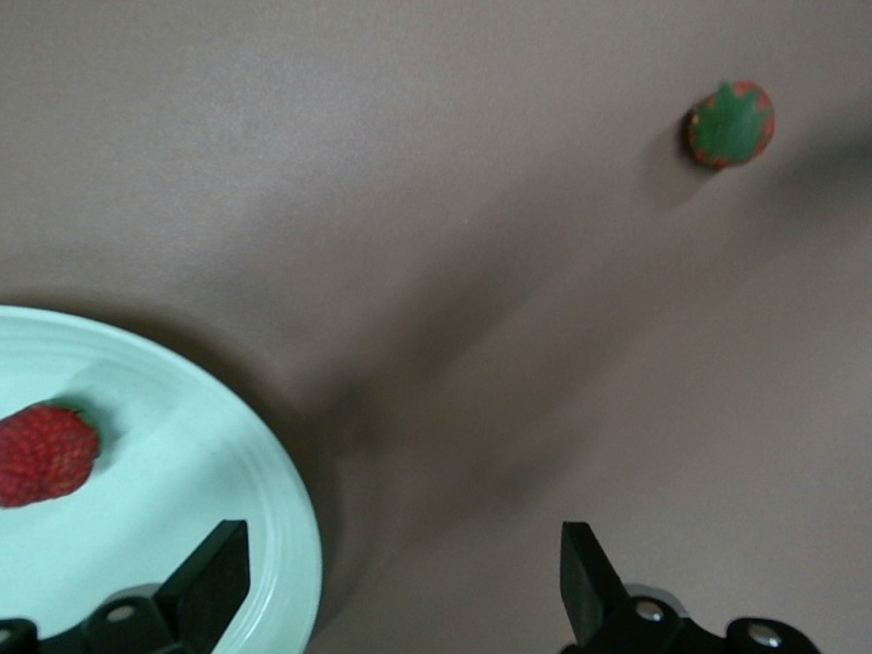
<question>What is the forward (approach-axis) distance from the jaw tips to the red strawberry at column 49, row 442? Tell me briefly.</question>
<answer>Something like 0.8 centimeters.</answer>
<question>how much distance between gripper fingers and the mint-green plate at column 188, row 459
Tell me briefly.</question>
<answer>Something like 9.4 centimeters.</answer>
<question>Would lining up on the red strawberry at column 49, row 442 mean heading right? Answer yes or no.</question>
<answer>no</answer>
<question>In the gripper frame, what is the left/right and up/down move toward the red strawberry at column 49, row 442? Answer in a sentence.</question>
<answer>Shift 11.6 centimeters to the left and 2.6 centimeters up.</answer>
